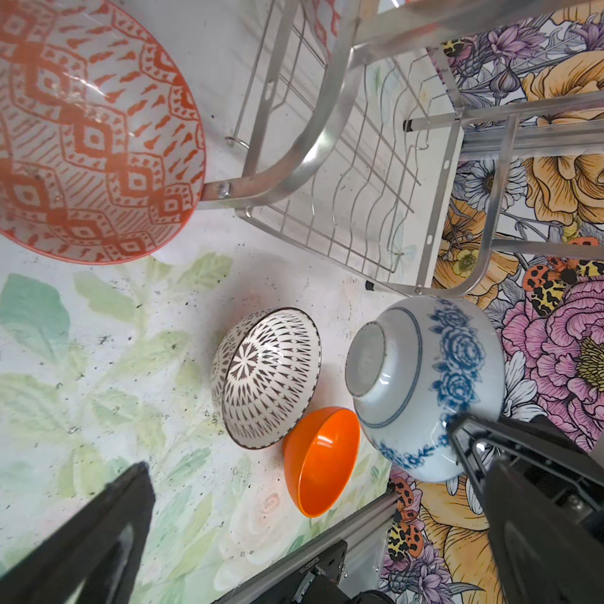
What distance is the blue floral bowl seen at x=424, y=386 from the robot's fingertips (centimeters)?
11.2 centimeters.
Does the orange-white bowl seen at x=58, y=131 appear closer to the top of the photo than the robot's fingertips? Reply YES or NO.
YES.
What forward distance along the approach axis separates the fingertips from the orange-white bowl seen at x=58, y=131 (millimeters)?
147 millimeters.
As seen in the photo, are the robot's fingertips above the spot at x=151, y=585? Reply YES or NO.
YES.
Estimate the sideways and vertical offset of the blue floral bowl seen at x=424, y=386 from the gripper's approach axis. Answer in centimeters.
6.0 centimeters right / 4.2 centimeters down.
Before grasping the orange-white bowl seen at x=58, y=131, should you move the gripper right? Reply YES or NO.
NO.
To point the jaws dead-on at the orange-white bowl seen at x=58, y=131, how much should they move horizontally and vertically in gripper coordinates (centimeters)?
14.3 centimeters left / 7.7 centimeters up.
